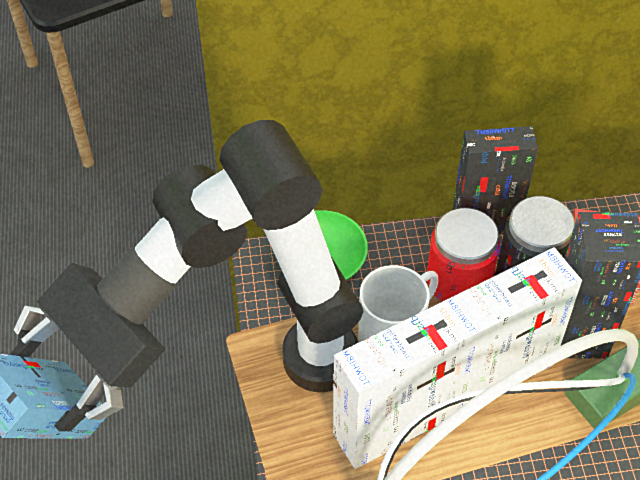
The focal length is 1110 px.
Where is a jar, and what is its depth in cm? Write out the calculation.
Pixel: (463, 251)
Edges: (430, 251), (496, 260)
Size in pixels = sqrt((496 - 430)**2 + (260 - 251)**2) = 67 px
Physical size ~ 8.3 cm
Distance = focal length * physical size / size in pixels = 1110 * 8.3 / 67 = 137.5 cm
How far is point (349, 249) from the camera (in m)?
1.524
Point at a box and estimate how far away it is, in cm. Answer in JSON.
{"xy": [602, 275], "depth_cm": 127.6}
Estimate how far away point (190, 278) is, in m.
2.453
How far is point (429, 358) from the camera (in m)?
1.212
